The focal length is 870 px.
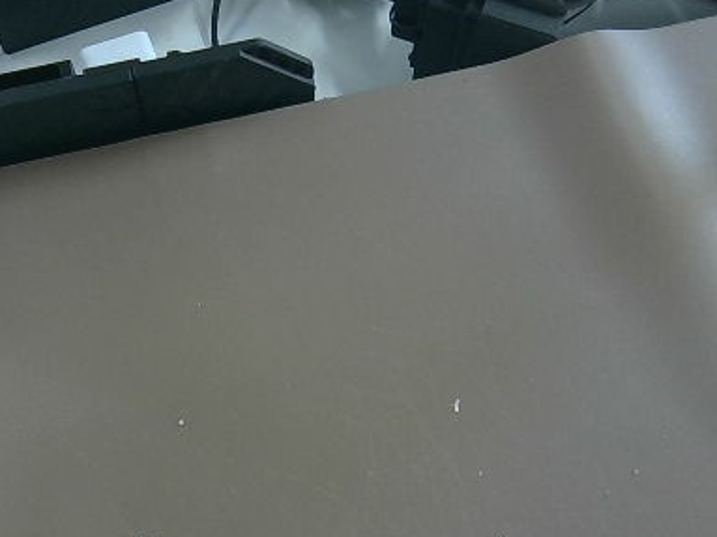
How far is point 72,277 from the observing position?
18.86 inches

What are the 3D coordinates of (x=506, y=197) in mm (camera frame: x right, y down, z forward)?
(85, -41, 521)

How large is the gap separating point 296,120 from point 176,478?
0.225 meters

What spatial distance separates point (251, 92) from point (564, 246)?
8.00 inches

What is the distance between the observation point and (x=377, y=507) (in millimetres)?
444

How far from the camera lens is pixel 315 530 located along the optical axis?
1.434 feet

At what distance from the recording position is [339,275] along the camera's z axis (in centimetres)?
49.3

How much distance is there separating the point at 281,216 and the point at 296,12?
254 millimetres

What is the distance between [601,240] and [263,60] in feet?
0.722

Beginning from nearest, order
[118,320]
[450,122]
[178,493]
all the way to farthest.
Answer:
[178,493]
[118,320]
[450,122]

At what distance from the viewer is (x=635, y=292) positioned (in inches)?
19.84

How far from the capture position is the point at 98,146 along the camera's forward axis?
520 millimetres

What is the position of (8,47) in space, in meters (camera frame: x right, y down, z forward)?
(-0.264, -0.167, 0.639)

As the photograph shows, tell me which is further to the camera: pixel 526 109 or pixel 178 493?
pixel 526 109

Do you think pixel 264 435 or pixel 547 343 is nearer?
pixel 264 435

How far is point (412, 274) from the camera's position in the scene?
1.631 ft

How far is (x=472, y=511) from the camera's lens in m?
0.448

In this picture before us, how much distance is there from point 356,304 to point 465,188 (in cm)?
9.8

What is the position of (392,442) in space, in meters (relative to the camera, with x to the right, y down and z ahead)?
(0.017, 0.091, 0.458)

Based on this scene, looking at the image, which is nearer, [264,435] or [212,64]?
[264,435]

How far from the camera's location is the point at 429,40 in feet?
2.031

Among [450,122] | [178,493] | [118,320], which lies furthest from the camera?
[450,122]

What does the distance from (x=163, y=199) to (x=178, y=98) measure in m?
0.060
